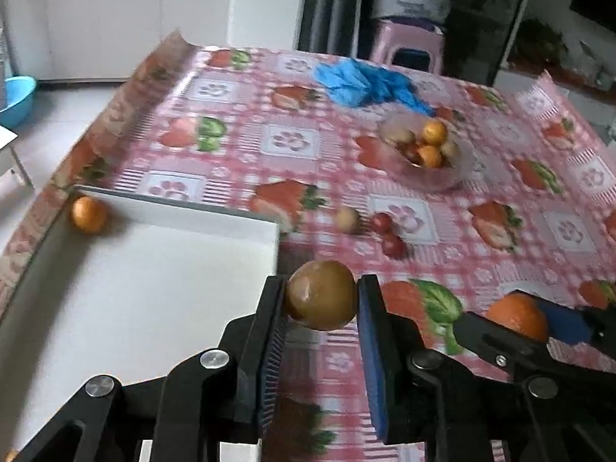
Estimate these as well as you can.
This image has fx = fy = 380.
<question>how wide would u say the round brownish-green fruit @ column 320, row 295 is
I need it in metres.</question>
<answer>0.022 m</answer>
